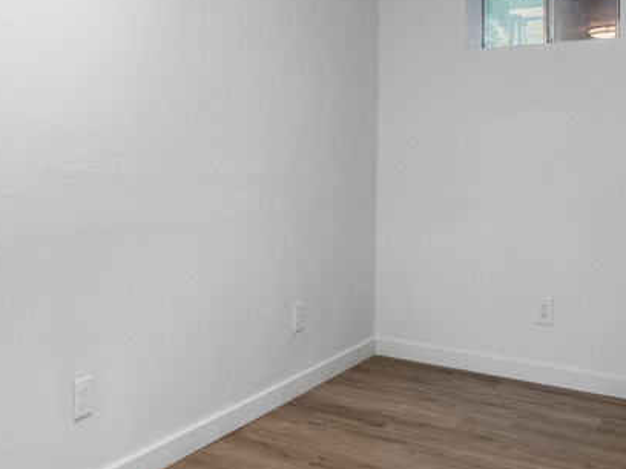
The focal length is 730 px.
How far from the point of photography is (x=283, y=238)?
3419mm

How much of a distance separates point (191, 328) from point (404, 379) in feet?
4.76

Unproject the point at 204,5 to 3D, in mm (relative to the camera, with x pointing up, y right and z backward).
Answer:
(925, -436, -2818)

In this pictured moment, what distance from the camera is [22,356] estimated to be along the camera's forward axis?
221 centimetres

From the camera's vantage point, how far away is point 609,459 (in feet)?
9.79

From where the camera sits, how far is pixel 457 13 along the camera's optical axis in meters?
3.90

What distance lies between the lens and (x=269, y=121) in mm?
3264

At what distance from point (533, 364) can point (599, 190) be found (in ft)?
3.16

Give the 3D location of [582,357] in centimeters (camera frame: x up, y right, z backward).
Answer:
(-60, 135, -381)

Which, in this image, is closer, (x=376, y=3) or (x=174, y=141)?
(x=174, y=141)

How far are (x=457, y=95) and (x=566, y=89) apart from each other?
564 mm

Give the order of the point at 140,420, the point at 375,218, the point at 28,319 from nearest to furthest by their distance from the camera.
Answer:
1. the point at 28,319
2. the point at 140,420
3. the point at 375,218

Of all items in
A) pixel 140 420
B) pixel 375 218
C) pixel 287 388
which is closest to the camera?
pixel 140 420

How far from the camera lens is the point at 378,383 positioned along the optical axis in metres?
3.84

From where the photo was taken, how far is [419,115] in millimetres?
4087

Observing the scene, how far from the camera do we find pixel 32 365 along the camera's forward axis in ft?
7.36

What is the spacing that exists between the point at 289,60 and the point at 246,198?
0.72 m

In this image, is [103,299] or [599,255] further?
[599,255]

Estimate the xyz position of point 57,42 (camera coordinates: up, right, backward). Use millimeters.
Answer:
(612, -810, -2216)

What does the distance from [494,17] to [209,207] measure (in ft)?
6.94

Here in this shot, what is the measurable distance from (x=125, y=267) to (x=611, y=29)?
8.92 feet

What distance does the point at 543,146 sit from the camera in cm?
379
